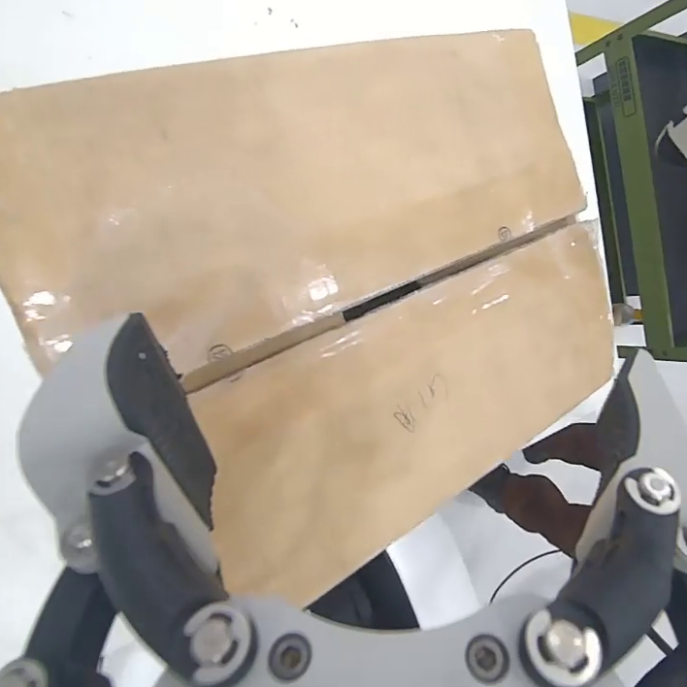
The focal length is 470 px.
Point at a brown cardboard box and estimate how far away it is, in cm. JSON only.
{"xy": [243, 203], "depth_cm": 19.6}
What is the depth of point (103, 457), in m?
0.08
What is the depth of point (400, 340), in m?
0.24
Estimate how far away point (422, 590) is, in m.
0.77
